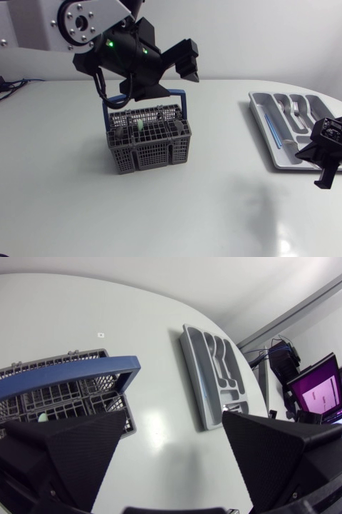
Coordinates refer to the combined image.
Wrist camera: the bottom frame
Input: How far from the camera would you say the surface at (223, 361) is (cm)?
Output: 64.8 cm.
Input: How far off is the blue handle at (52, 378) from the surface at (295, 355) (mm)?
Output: It's about 1409 mm.
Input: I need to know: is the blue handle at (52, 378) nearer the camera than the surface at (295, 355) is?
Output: yes
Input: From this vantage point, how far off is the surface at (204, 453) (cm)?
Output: The camera is 44.5 cm from the surface at (204, 453).
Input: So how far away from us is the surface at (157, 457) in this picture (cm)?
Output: Close to 36.3 cm.
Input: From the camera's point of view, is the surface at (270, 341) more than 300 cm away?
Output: no
